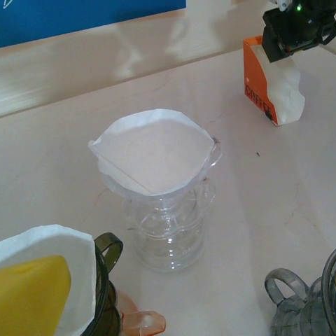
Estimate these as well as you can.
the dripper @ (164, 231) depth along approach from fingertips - 16.9 centimeters
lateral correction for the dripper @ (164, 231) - left
